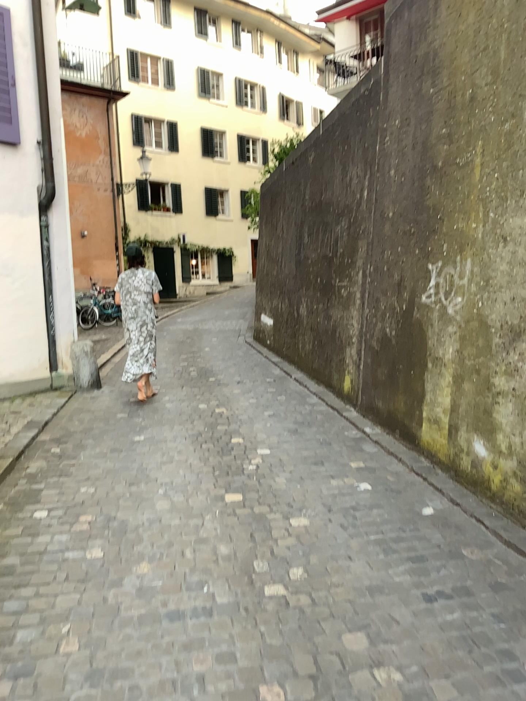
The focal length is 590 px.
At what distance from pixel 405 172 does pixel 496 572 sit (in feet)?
10.2

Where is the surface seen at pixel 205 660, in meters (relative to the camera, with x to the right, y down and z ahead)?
(-0.22, 1.16, 2.17)

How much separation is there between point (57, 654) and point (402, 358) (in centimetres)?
324

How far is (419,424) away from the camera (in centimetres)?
431

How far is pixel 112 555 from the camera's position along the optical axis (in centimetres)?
291

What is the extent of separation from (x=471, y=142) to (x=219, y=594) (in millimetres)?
3049

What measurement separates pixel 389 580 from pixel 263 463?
1681 mm

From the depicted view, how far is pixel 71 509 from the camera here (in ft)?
11.3

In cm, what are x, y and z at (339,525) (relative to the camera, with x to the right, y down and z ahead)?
(42, 98, 324)

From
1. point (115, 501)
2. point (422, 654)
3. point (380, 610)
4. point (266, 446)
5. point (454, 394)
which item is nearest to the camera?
point (422, 654)

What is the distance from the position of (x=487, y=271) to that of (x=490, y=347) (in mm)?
461

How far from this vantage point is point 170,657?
7.17ft

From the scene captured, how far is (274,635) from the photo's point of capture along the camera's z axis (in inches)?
90.6

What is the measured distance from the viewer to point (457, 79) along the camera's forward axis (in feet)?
13.0

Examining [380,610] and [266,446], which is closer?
[380,610]

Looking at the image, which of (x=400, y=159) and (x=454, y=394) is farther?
(x=400, y=159)

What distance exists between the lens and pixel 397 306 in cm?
476

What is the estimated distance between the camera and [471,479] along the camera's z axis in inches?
143

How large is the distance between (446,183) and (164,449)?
2828mm

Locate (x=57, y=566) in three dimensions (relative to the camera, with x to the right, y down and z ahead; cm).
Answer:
(-99, 105, 282)

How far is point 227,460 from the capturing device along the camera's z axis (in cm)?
430

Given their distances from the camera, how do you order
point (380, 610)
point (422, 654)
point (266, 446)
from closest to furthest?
1. point (422, 654)
2. point (380, 610)
3. point (266, 446)
